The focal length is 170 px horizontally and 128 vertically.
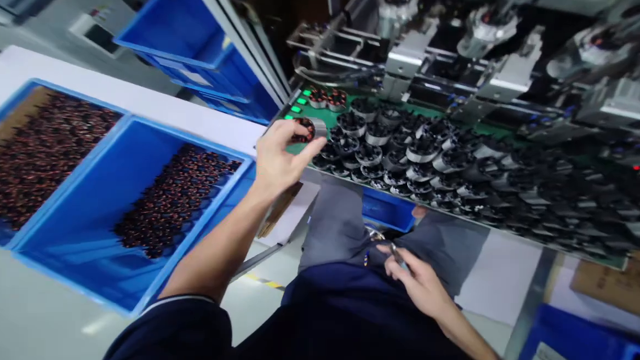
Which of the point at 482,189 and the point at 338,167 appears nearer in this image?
the point at 482,189

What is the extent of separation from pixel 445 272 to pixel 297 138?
52.7cm

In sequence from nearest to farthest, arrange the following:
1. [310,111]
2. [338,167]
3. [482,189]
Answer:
[482,189] → [338,167] → [310,111]

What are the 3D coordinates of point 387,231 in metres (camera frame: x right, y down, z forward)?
(0.444, 0.453, 1.052)

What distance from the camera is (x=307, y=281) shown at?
0.377m

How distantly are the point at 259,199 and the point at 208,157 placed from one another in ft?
1.321

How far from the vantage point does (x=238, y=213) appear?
289 mm

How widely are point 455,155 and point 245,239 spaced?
39.1 centimetres

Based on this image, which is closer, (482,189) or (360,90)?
(482,189)

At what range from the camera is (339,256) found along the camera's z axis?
0.422 metres

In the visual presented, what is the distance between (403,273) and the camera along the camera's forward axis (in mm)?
269

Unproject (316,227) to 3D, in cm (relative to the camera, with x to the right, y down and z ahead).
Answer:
(-0.9, 16.9, 45.0)

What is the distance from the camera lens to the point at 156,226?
563 mm

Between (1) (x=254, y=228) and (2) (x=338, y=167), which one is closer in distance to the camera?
(1) (x=254, y=228)

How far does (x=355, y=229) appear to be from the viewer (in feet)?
1.521

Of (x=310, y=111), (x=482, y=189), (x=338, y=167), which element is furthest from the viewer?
(x=310, y=111)

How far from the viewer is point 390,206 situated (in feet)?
3.607

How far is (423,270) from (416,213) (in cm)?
72.6

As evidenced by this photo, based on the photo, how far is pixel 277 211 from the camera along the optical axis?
0.824 m

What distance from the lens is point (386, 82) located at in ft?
1.189

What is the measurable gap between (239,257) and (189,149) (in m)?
0.497

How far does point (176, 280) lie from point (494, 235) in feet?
3.327

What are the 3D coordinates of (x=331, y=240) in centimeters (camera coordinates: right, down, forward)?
(3.1, 20.4, 42.0)
